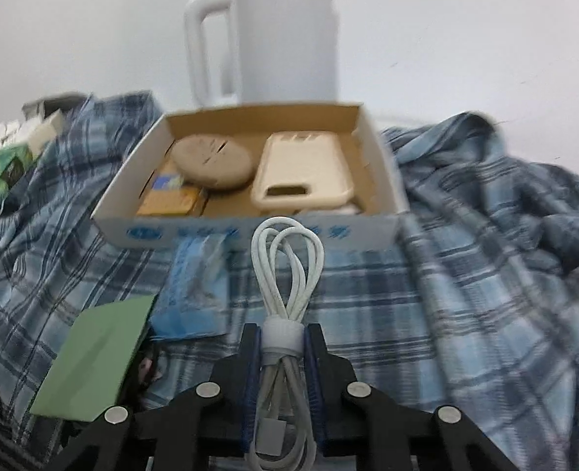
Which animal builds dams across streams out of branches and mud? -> The beaver.
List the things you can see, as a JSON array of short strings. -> ["bundled white cable", "shallow box", "round tan object", "cream rounded object", "blue packet", "flat green object", "blue plaid cloth", "white object with a handle", "dark gripper"]
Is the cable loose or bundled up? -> The cable is bundled up and held around its middle.
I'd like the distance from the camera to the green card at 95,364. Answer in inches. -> 5.0 in from the camera.
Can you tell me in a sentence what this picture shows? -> A bundled white cable sits upright at a dark gripper, in front of a shallow box of small items and other things on a blue plaid cloth.
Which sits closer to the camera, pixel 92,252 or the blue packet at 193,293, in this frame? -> That's the blue packet at 193,293.
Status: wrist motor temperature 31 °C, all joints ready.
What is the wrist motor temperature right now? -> The wrist motor temperature is 31 °C.
